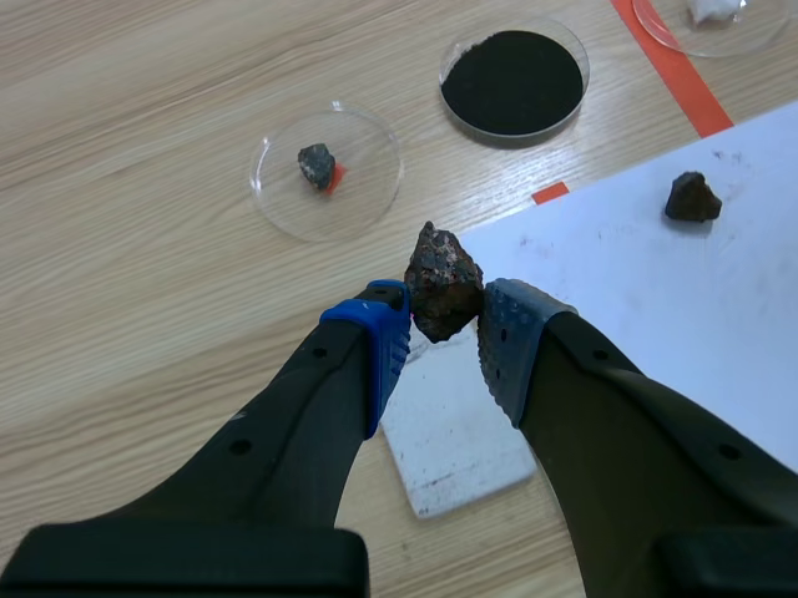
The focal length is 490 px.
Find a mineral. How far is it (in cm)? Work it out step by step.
Pixel: (445, 283)
Edges: (410, 302), (469, 256)
Apparent size = √((469 − 410)² + (302 − 256)²) = 75 px
Actual size ≈ 2.1 cm
Distance = focal length × actual size ÷ apparent size = 490 × 2.1 ÷ 75 = 13.7 cm
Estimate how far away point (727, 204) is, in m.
0.264
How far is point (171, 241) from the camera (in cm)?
29.7
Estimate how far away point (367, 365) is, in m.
0.114
